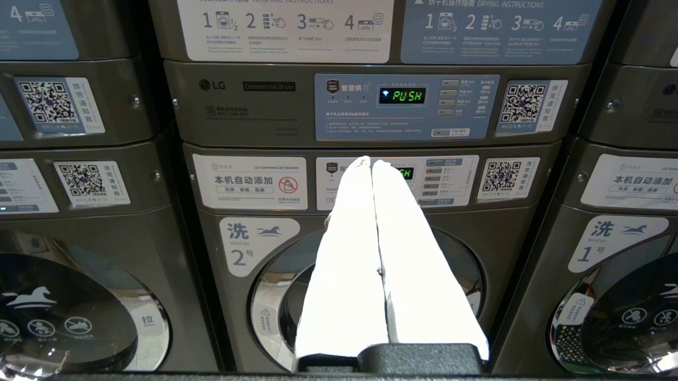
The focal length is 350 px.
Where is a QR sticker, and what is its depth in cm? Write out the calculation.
Position in the image: (523, 101)
Edge pixels: (523, 84), (523, 122)
Size in the image = 122 - 84 = 38 px
Actual size: about 6.1 cm
Distance = focal length * actual size / size in the image = 350 * 6.1 / 38 = 56.2 cm
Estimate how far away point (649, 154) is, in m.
0.596
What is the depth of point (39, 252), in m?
0.666
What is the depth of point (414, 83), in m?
0.519
